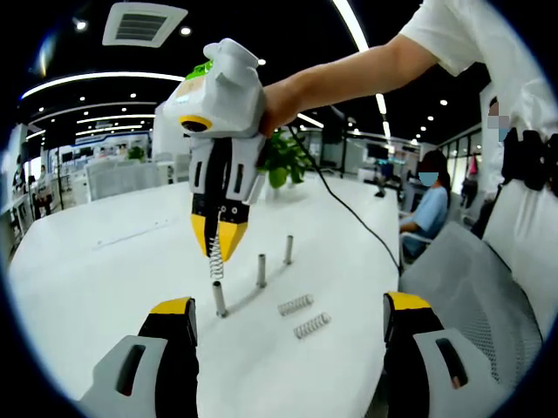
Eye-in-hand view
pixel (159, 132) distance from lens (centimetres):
393
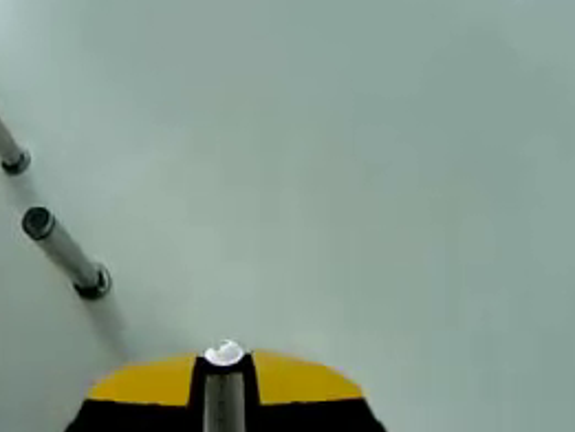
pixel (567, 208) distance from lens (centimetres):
21
